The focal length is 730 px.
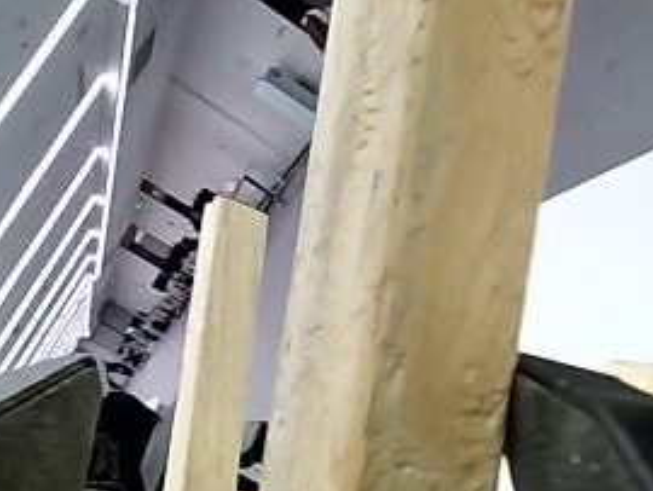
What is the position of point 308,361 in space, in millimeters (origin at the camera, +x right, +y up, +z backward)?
(-2, -14, -88)

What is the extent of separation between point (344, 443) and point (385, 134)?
3.6 centimetres

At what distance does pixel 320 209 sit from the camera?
9.5cm

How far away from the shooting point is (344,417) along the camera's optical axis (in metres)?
0.08

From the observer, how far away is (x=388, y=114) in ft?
0.28

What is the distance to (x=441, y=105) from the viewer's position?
8.6cm

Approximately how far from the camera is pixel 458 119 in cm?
8.7

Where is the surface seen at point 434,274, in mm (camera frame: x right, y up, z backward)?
(12, -3, -83)

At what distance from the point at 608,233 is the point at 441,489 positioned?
40.3 centimetres

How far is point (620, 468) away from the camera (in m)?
0.07

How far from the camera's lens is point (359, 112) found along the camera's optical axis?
0.09 metres

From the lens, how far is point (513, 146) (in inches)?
3.54

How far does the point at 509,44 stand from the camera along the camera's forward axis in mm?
91

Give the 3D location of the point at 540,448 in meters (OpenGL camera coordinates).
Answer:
(0.024, -0.023, -0.081)
